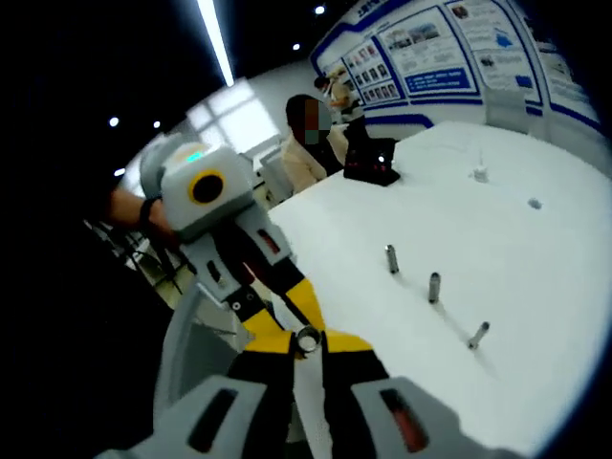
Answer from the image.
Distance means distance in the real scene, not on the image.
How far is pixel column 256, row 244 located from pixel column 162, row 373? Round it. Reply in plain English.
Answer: They're about 22 centimetres apart.
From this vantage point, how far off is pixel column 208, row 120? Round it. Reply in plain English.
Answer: Around 350 centimetres.
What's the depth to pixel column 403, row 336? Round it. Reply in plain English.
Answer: Around 23 centimetres.
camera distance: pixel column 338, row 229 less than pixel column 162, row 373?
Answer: nope
